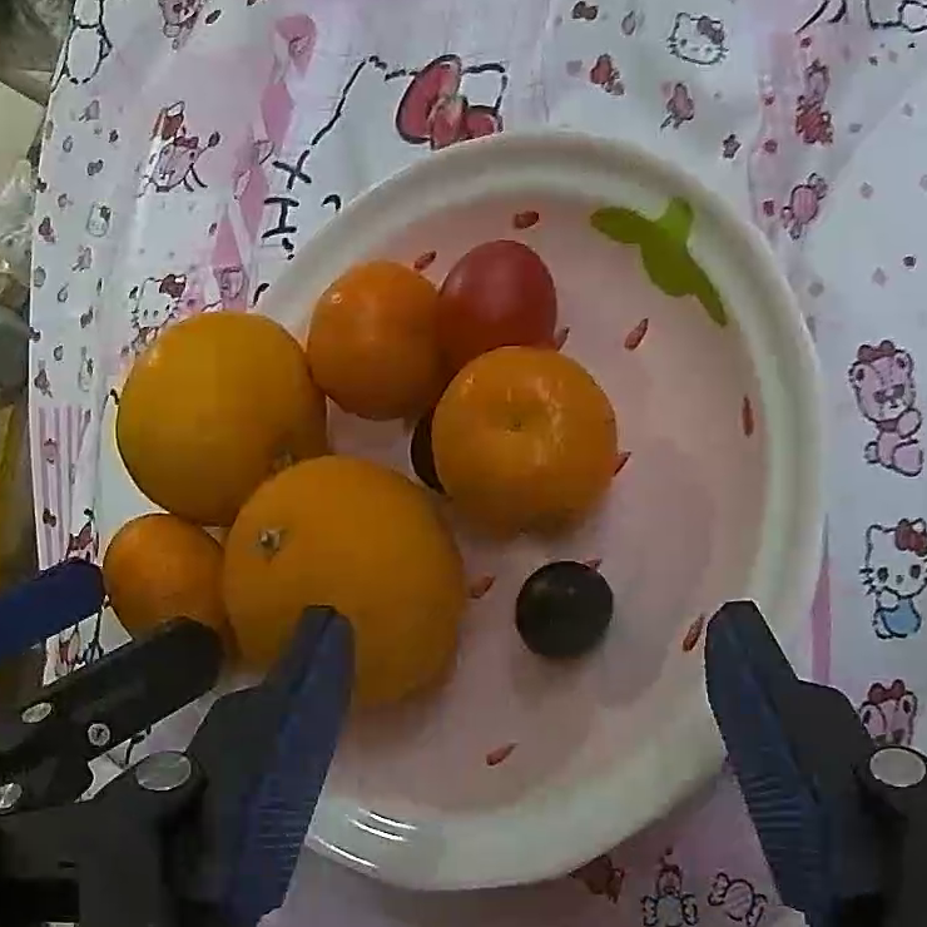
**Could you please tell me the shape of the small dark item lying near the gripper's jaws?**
Round, like a ball

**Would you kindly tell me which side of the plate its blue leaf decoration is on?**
The leaf decoration is green, at the upper right

**Does the dark grape @ x=564, y=610 surpass 1 cm in width? Yes or no?**
Yes.

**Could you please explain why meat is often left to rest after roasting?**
Resting lets the juices settle back through the meat, so it stays moister when sliced.

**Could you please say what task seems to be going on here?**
Picking up or sorting fruit with a gripper

